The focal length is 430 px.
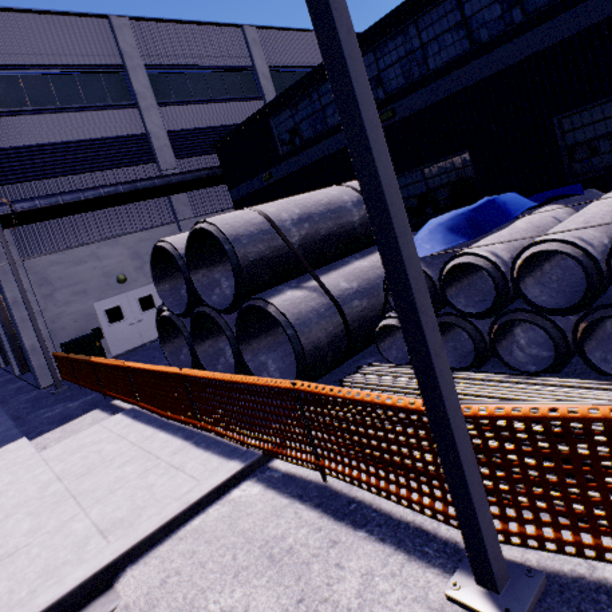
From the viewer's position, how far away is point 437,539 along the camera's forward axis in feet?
13.2

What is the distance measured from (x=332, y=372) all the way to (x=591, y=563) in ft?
18.3

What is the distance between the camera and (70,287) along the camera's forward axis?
1713 centimetres

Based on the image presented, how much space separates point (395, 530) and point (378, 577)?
54cm

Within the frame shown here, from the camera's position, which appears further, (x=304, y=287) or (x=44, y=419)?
(x=44, y=419)

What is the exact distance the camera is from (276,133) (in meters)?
16.2

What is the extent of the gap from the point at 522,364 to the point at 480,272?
1.76m

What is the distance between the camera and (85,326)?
1746 cm

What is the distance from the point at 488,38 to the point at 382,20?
2968mm

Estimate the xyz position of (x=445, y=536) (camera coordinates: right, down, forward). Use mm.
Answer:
(1199, 2007, 4028)

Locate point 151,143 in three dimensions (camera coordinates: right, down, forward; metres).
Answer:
(-7.47, -7.86, 19.65)

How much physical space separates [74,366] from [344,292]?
10.4 m

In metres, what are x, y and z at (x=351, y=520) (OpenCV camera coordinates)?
(0.43, 2.15, 4.53)

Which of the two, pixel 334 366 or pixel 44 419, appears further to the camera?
pixel 44 419

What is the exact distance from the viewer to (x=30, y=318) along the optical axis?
568 inches

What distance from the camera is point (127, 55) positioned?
1902cm

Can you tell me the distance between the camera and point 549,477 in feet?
13.7

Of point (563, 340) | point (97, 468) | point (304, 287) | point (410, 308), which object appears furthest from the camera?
point (304, 287)

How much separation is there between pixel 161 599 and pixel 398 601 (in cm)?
225

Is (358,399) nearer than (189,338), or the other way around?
(358,399)

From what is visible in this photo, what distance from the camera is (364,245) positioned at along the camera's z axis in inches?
432

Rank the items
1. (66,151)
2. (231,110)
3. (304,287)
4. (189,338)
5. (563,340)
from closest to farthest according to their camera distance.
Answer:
(563,340)
(304,287)
(189,338)
(66,151)
(231,110)

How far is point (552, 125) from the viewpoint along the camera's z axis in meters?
10.1
